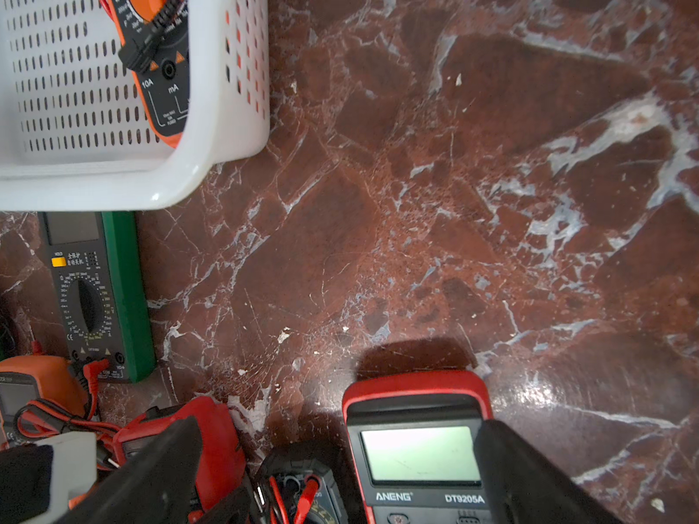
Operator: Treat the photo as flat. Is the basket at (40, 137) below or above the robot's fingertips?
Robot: The basket at (40, 137) appears above the robot's fingertips in the photo.
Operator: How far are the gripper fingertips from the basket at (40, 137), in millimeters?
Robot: About 358 millimeters straight-line.
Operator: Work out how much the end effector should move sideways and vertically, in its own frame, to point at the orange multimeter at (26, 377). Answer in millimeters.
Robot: Go 281 millimeters to the left and 117 millimeters down.
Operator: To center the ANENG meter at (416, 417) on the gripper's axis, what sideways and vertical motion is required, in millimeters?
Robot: To center the ANENG meter at (416, 417) on the tool axis, the gripper moves 46 millimeters to the right and 62 millimeters down.
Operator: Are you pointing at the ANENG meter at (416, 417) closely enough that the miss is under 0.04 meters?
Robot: No
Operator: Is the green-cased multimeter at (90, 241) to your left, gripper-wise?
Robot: Yes
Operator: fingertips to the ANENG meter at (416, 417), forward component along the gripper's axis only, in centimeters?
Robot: About 5.3 centimeters, forward only.
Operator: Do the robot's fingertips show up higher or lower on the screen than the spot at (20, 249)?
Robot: The robot's fingertips are lower in the image.
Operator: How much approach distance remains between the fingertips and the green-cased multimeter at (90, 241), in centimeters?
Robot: About 15.7 centimeters.
